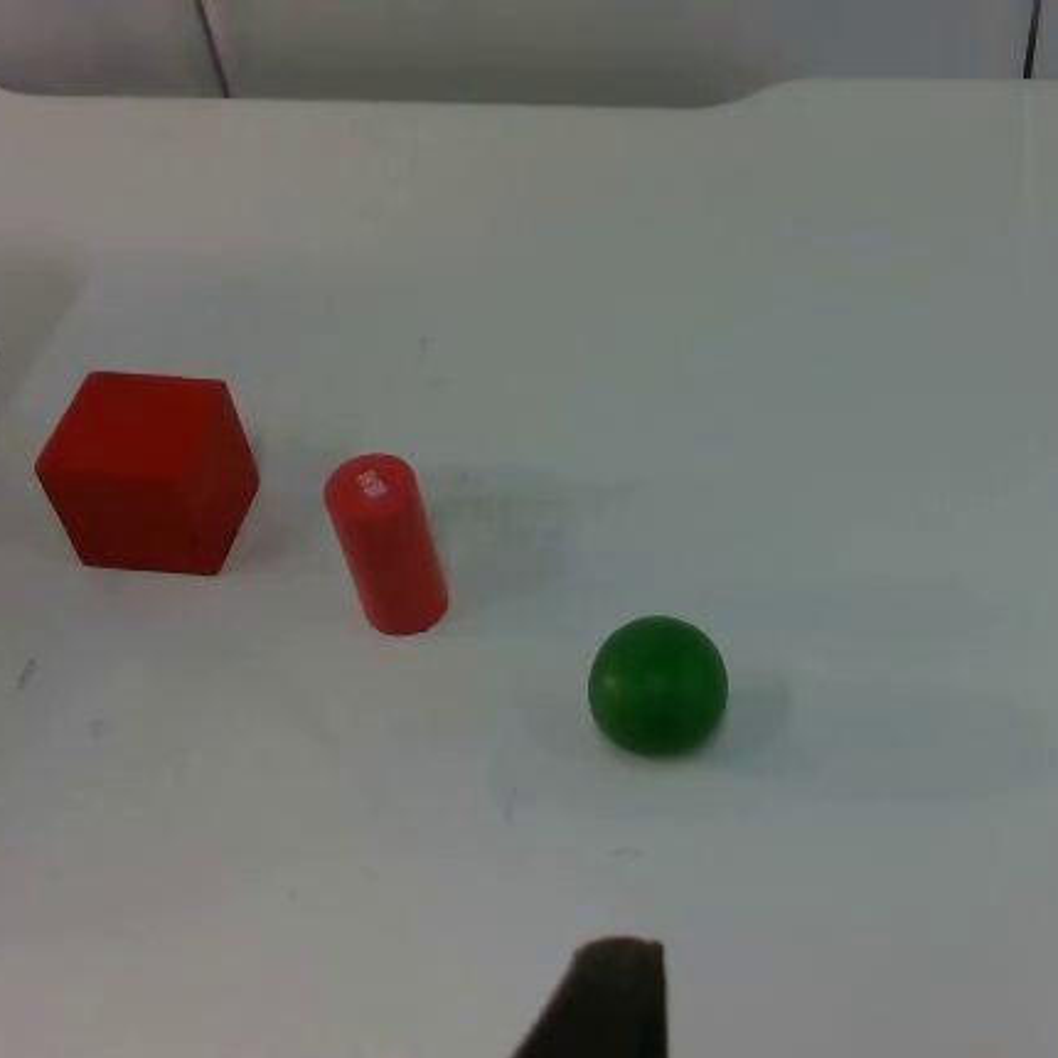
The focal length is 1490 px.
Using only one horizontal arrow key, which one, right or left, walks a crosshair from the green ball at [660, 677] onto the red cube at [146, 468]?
left
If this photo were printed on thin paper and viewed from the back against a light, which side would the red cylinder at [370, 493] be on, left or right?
right
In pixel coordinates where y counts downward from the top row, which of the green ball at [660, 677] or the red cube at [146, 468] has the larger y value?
the green ball
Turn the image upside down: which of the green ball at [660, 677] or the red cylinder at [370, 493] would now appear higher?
the green ball
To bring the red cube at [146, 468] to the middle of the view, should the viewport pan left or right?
left
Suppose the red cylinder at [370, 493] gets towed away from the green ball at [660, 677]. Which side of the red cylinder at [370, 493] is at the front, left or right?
left
